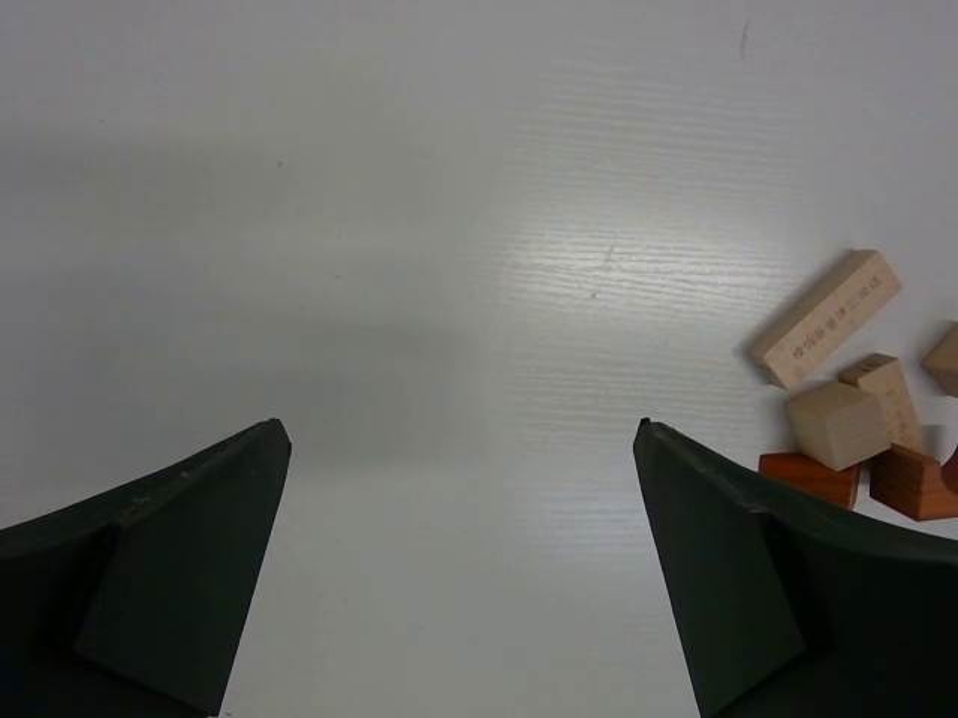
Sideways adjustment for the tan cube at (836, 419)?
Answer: right by 17.3cm
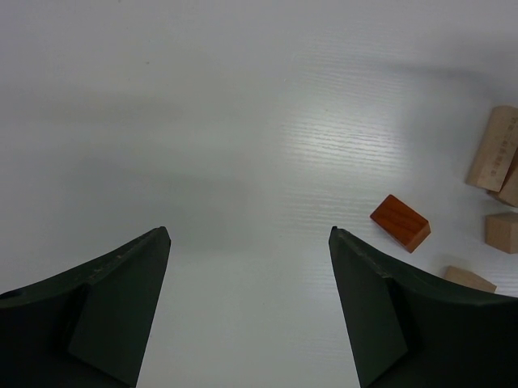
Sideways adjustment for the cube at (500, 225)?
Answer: right by 23.0cm
